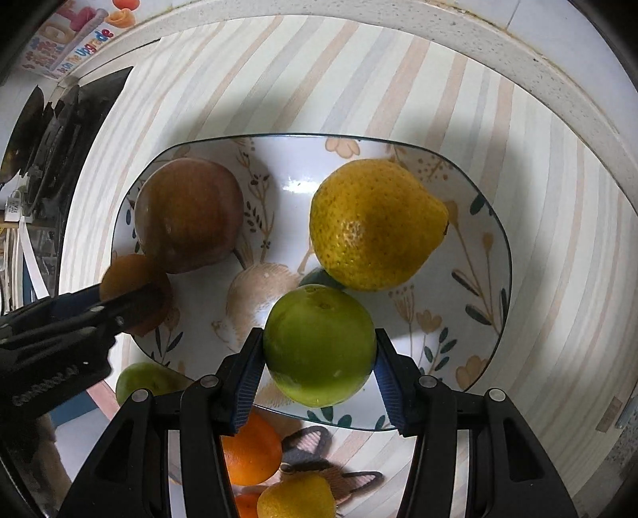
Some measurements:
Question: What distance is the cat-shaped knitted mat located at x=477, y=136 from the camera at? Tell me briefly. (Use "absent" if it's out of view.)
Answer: absent

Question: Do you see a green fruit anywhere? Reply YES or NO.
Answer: YES

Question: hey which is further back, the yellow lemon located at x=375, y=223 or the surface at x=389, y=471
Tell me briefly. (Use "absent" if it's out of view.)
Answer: Farther: the surface at x=389, y=471

